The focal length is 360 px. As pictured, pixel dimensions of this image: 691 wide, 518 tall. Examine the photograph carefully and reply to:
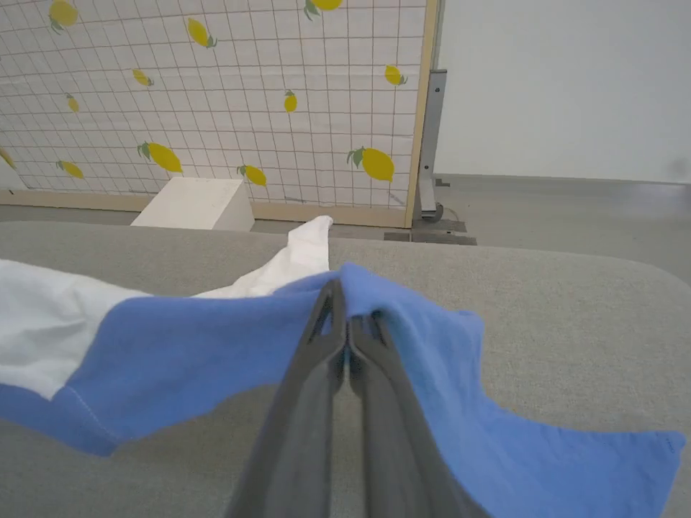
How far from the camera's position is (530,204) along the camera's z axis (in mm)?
1094

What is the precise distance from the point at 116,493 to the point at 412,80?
80.4cm

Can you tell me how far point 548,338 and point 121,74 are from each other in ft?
3.330

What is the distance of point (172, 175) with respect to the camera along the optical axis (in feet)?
3.324

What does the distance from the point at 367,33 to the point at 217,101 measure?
0.384 metres

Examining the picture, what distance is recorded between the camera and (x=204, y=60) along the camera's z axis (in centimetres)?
77.5

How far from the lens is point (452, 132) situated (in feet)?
3.273

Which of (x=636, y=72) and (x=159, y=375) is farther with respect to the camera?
(x=636, y=72)

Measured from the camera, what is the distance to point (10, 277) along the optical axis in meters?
0.146

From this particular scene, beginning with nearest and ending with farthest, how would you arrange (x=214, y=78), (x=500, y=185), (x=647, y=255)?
1. (x=214, y=78)
2. (x=647, y=255)
3. (x=500, y=185)

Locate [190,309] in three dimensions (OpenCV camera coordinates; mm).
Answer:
(-55, 18, 124)

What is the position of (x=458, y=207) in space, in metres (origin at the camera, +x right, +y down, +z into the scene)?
(0.345, -0.157, 1.097)

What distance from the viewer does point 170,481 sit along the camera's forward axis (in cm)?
26.1

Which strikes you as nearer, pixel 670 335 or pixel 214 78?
pixel 670 335

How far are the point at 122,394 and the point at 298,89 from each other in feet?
2.593

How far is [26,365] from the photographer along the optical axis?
14.1cm

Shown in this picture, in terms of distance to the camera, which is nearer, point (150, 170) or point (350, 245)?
point (350, 245)

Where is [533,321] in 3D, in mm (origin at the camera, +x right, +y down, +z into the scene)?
(187, 63, 359)

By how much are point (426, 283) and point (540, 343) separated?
0.406 feet

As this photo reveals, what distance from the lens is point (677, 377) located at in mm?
321

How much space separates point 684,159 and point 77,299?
4.398ft

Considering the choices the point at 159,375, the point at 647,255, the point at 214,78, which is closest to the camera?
the point at 159,375

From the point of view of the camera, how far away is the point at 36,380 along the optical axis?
0.138 meters
